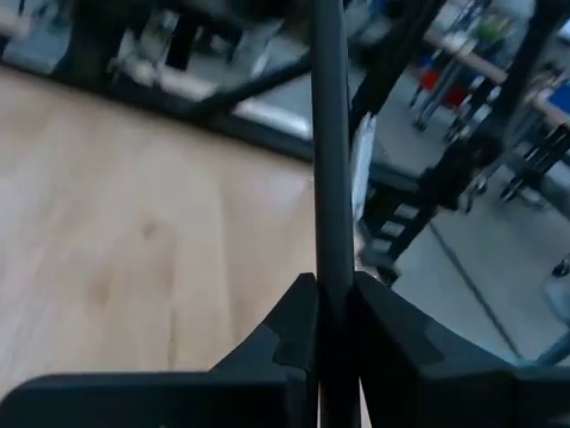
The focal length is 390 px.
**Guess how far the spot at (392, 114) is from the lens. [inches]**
165.6 inches

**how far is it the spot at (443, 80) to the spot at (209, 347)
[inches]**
175.9 inches

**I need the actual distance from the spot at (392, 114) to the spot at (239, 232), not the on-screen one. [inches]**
163.5 inches

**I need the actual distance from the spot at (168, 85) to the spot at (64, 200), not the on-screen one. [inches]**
11.1 inches

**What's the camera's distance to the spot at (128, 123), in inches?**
18.3 inches

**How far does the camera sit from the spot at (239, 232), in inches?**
15.7 inches

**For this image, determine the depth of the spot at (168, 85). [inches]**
21.8 inches

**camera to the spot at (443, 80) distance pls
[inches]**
161.0 inches

